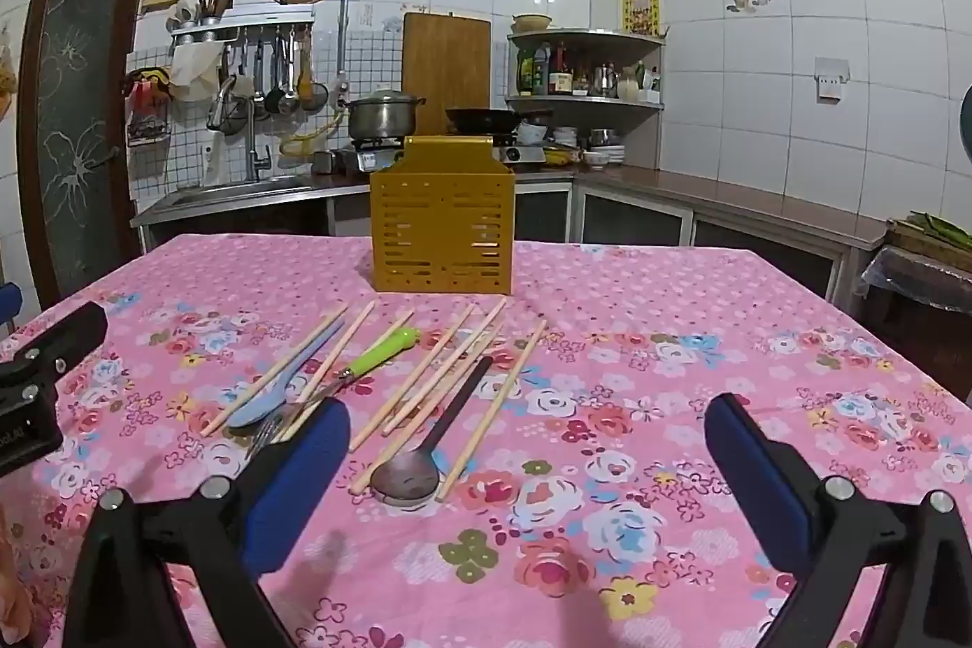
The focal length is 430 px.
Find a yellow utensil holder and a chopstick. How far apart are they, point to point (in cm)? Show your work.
Yellow utensil holder: at (444, 207), depth ≈ 43.6 cm
Chopstick: at (510, 381), depth ≈ 30.5 cm
Gap in the image plane ≈ 16.2 cm
Depth gap = 43.6 − 30.5 = 13.1 cm
Straight-line distance = √(gap in the image plane² + depth gap²) = √(16.2² + 13.1²) = 20.8 cm
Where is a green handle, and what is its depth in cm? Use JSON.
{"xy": [401, 340], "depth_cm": 34.0}
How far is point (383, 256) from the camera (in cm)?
44.7
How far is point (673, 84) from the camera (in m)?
1.793
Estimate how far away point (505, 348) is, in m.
0.356
